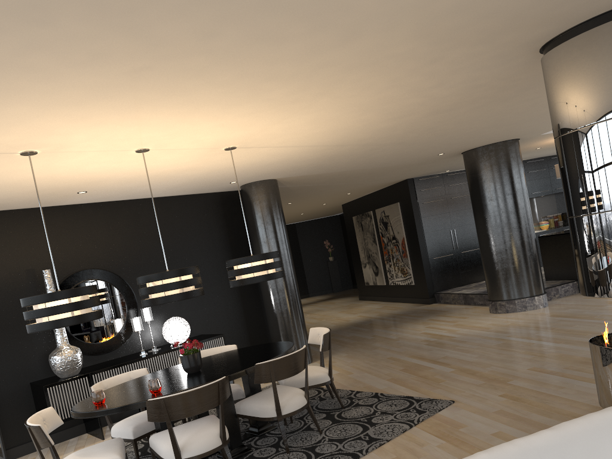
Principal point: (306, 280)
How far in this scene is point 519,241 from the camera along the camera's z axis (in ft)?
27.6

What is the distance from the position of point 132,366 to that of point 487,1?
510cm

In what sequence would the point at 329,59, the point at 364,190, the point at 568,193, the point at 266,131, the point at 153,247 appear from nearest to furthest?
the point at 329,59, the point at 568,193, the point at 266,131, the point at 153,247, the point at 364,190

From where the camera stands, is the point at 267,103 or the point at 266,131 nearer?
the point at 267,103

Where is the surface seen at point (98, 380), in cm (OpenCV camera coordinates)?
(-231, 112, 588)

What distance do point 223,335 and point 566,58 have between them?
494cm

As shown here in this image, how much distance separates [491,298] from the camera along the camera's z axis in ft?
29.0

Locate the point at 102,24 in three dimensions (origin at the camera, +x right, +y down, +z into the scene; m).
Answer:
(-0.88, -1.10, 2.27)

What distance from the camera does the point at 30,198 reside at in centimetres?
560

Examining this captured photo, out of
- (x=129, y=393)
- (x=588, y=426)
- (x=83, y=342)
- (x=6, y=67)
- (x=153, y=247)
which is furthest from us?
(x=153, y=247)

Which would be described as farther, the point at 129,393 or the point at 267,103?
the point at 129,393

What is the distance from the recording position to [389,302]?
42.8 feet

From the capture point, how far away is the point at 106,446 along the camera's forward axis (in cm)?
405

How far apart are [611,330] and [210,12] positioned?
11.8 ft

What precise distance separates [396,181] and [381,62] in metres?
8.04

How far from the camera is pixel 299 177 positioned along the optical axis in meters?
7.91

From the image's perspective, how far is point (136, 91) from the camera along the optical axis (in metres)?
3.12

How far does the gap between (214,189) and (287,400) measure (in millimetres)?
3932

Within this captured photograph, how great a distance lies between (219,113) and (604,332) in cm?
325

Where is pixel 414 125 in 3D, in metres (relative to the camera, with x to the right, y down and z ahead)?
(1.18, -1.68, 5.76)

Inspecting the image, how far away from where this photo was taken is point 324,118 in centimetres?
464

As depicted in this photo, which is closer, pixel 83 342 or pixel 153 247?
pixel 83 342

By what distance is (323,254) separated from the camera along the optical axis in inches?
752
